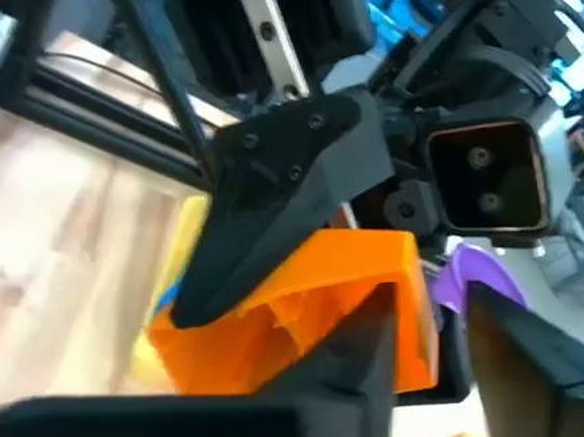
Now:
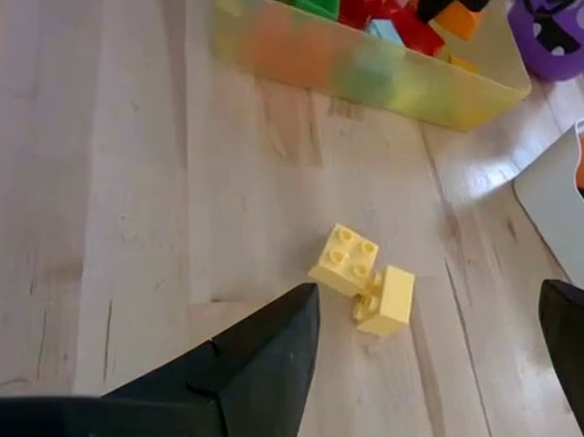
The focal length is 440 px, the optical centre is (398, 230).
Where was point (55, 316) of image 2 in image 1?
out of view
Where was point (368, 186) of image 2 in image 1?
out of view
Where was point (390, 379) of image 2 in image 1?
out of view
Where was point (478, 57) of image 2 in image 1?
hidden
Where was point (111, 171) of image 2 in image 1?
out of view
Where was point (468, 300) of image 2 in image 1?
out of view
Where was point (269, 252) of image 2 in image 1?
out of view
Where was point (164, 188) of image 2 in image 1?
out of view
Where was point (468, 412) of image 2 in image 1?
out of view
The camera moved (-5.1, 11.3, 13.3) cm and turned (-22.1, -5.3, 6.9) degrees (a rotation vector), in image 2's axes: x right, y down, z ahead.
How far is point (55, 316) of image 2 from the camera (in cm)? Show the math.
In image 1: out of view, so can't triangulate
Depth by eye ≈ 19.1 cm
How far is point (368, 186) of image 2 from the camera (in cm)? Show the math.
In image 1: out of view, so can't triangulate
Depth by eye ≈ 31.9 cm
